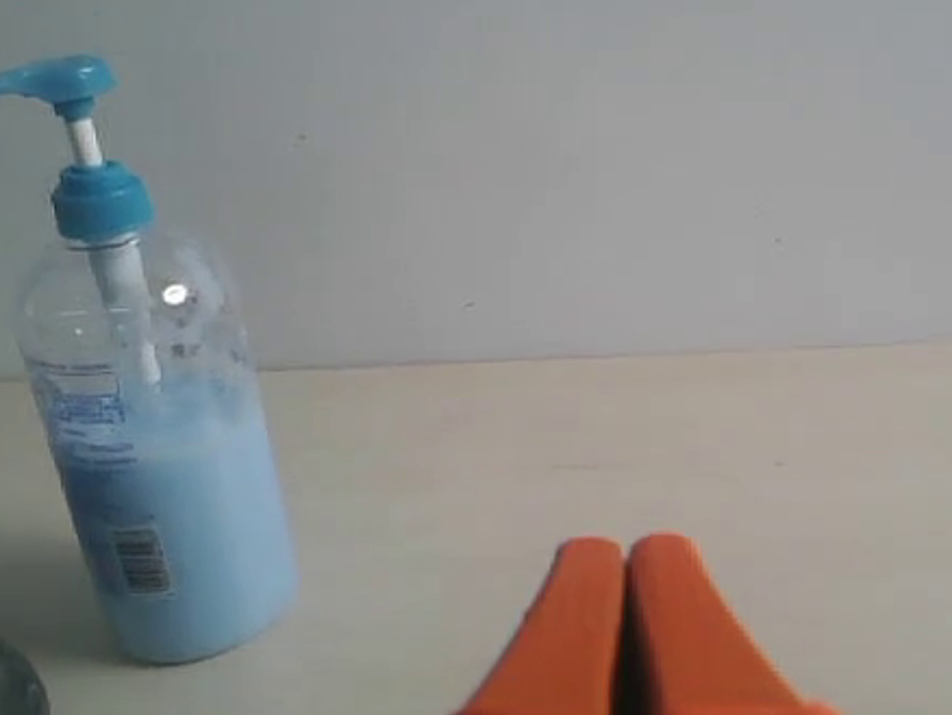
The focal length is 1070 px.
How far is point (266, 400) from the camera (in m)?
0.72
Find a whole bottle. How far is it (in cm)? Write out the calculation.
Location: (148, 472)
Edge pixels: (47, 62), (227, 650)
Span in pixels = sqrt((227 - 47)^2 + (650 - 62)^2) = 615 px
Actual span: about 26.5 cm
Distance from the camera = focal length * actual span / span in pixels = 1070 * 26.5 / 615 = 46.1 cm
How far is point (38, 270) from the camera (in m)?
0.45
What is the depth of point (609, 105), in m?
0.67
